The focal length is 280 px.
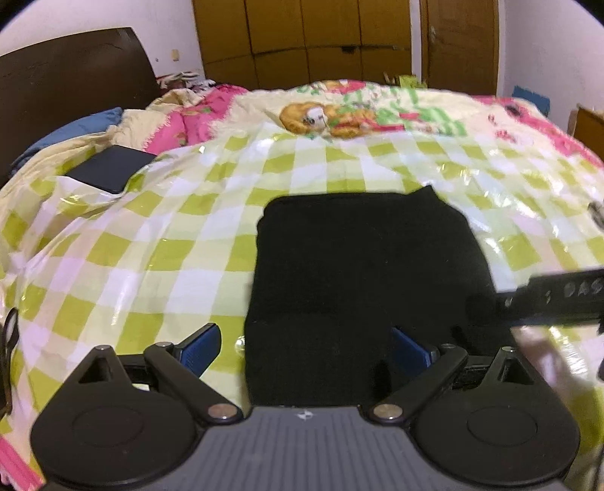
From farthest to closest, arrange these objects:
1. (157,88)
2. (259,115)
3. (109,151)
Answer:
(157,88)
(259,115)
(109,151)

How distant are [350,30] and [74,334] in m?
2.467

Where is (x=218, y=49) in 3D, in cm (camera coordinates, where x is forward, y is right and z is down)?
(180.3, -69.9, -178.6)

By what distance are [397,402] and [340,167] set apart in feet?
1.347

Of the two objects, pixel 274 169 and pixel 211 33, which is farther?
pixel 211 33

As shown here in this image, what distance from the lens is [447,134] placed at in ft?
1.882

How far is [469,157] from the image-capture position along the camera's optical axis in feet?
1.619

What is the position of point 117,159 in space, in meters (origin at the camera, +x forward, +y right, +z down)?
(0.578, -0.472, -0.260)

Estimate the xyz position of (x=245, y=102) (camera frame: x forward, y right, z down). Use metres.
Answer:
(0.862, -0.194, -0.554)

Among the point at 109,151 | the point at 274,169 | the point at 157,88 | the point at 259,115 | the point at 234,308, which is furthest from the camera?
the point at 157,88

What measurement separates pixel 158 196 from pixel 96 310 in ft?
0.792

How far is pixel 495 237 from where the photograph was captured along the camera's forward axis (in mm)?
297

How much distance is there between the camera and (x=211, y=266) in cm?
31.1

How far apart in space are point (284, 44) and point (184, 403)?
2.474 meters

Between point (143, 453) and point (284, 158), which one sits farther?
point (284, 158)

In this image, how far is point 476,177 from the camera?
1.367ft

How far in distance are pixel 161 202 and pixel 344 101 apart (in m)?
0.765

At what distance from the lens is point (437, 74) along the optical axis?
2233mm

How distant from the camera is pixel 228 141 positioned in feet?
1.903

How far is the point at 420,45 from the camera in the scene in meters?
2.041

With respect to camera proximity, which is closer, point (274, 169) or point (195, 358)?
point (195, 358)

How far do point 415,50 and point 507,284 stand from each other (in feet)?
9.858

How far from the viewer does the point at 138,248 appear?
35.2cm
